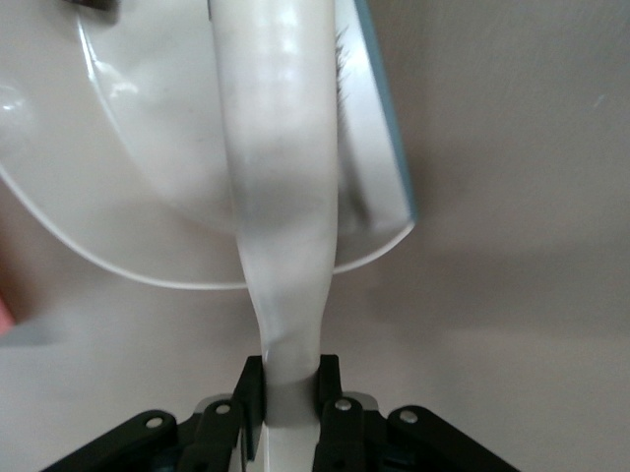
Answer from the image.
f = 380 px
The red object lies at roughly 33 cm from the camera.
